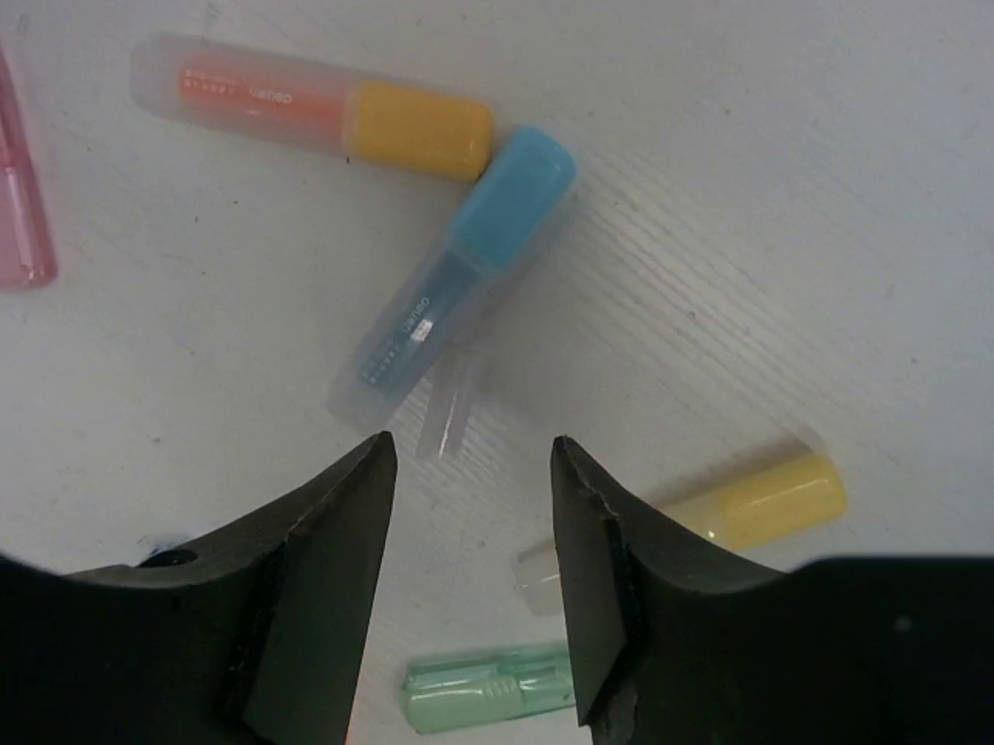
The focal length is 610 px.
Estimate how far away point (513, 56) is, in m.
0.194
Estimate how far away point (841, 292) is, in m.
0.204
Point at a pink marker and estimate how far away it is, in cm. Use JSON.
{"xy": [25, 241], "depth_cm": 21.1}
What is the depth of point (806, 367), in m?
0.210
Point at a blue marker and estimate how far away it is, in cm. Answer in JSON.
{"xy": [533, 171], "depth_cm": 18.6}
